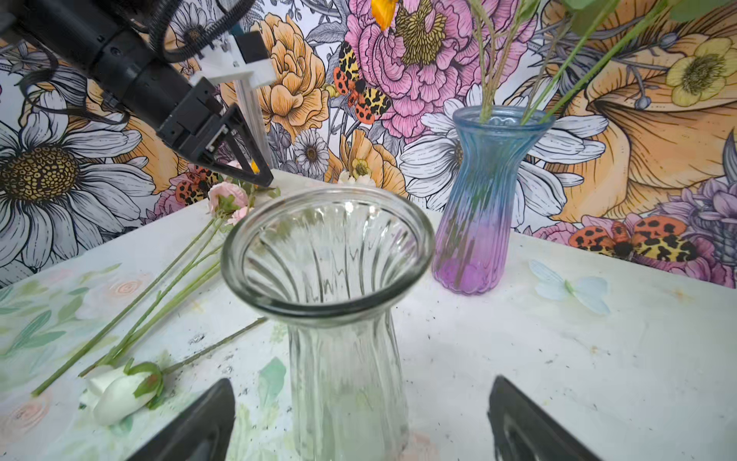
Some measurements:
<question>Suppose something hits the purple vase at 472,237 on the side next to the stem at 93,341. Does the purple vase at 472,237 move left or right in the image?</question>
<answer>Right</answer>
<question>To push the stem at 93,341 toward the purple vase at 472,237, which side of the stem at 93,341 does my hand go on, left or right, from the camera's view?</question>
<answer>Left</answer>
